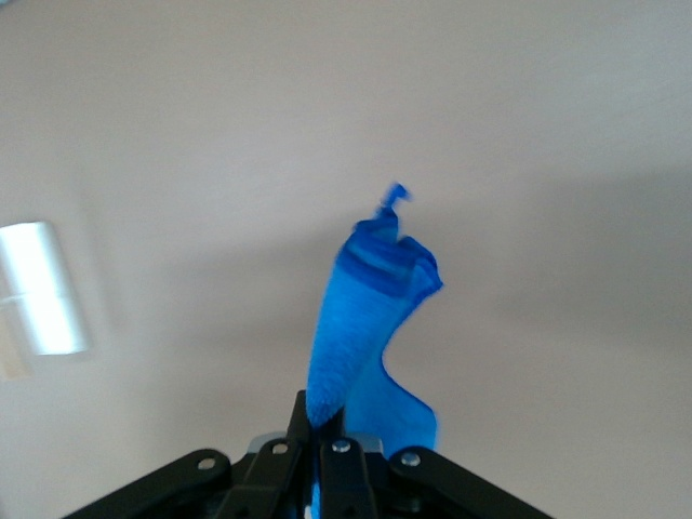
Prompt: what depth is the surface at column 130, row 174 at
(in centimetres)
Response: Approx. 56.9 centimetres

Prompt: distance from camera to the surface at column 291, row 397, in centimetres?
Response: Approx. 55.4 centimetres

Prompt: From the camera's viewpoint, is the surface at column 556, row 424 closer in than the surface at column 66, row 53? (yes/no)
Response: Yes

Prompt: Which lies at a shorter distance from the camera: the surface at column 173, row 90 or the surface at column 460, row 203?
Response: The surface at column 460, row 203

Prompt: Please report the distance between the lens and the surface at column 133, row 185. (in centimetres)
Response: Approx. 56.9 centimetres

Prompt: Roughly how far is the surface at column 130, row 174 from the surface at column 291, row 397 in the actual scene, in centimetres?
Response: Approx. 37.3 centimetres

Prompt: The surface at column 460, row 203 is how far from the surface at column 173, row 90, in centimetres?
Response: Approx. 37.1 centimetres

